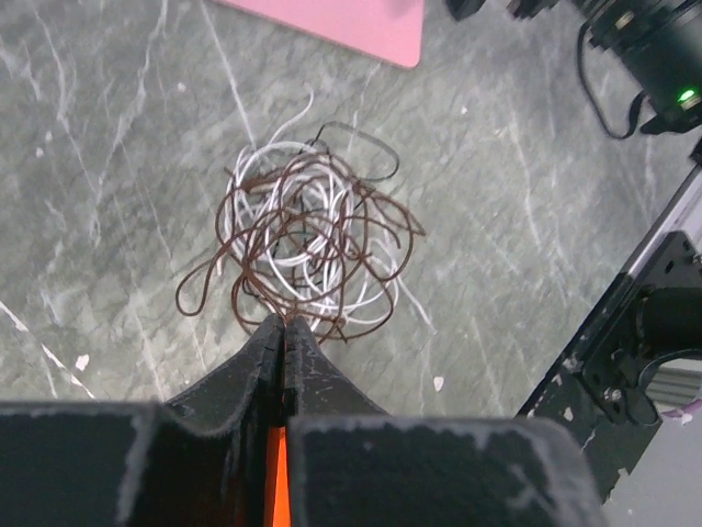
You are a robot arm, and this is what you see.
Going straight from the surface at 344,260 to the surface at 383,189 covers 0.065 m.
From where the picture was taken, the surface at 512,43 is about 0.427 m away.
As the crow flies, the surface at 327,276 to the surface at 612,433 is 0.306 m.
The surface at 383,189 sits 0.353 m from the camera.
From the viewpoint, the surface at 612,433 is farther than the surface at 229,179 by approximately 0.134 m.
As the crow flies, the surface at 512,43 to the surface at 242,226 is 0.298 m.
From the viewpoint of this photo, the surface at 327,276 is 0.317 m away.
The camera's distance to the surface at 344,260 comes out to 0.328 m.
